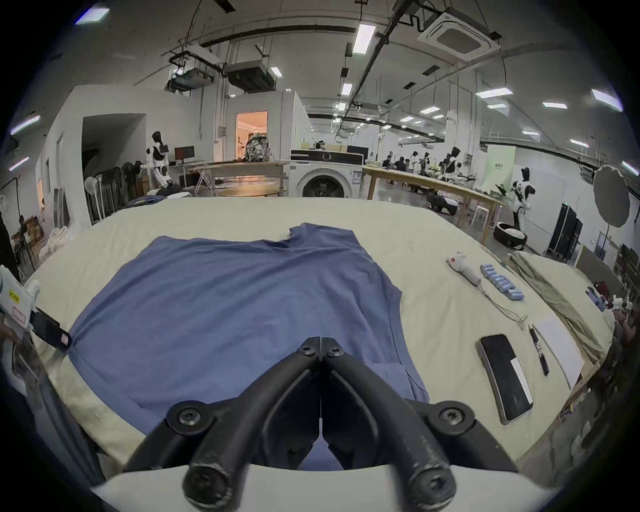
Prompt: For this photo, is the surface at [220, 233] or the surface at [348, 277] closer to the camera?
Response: The closer one is the surface at [348, 277].

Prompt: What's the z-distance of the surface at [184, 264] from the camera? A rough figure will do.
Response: 37 centimetres.

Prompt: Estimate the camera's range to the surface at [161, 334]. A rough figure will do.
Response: I'd estimate 21 centimetres.

